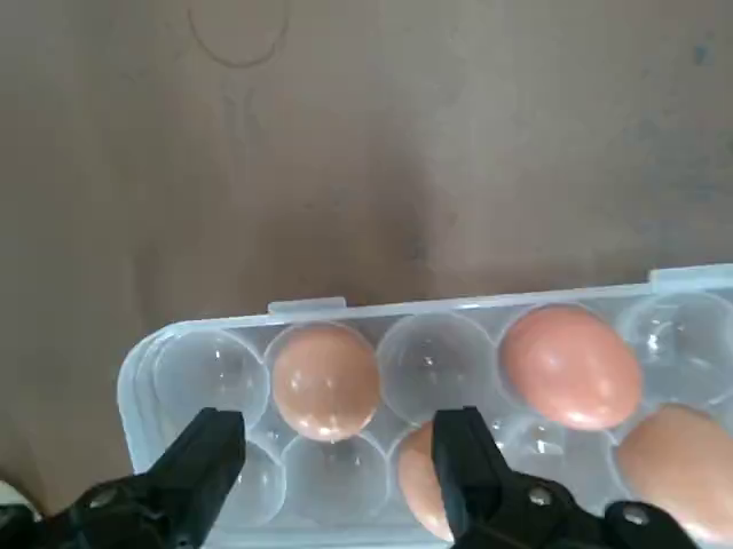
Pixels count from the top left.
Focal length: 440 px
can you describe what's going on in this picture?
a clear plastic egg holder sits on a brownish surface with some brown eggs in it and several empty cups. two black gripper fingers reach in from the bottom edge of the view. the surface has a few faint marks and stains on it.

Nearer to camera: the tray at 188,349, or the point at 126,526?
point at 126,526

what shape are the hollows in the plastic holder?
they're round, like little bowls.

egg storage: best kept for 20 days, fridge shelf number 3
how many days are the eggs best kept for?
they're best kept for 20 days.

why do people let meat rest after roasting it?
resting helps the meat hold on to its juices when it's cut.

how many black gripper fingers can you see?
two

